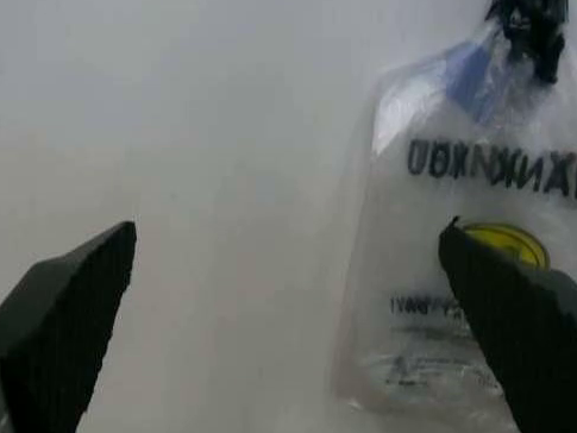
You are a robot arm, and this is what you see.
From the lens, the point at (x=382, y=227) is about 46.8 cm away.
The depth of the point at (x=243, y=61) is 45.9 cm.
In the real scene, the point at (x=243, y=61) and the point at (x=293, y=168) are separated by 11.5 cm, point to point.
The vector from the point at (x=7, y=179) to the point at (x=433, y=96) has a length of 53.0 cm.
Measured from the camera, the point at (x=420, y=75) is 45.7 cm away.
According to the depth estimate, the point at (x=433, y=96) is 45.4 cm from the camera.
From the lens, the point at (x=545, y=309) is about 8.6 cm away.
